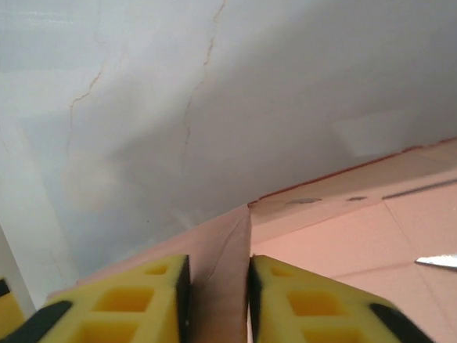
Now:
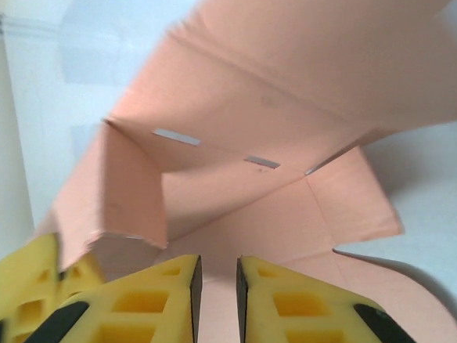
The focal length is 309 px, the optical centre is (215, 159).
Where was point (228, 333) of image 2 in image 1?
hidden
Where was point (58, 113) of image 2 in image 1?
[19, 98]
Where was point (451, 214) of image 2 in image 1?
out of view
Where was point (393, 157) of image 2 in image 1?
out of view
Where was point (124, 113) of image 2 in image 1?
moved
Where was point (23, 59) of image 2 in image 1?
out of view
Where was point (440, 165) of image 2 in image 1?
out of view
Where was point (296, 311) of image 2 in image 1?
on the gripper
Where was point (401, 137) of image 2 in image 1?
out of view
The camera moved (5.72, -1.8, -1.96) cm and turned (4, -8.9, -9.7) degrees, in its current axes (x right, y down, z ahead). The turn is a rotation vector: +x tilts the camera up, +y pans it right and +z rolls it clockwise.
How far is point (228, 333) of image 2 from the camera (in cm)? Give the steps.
Match in image 1: hidden, so can't triangulate
Estimated depth ≈ 21.5 cm
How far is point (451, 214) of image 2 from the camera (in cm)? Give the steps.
Match in image 1: out of view, so can't triangulate
Estimated depth ≈ 11.3 cm
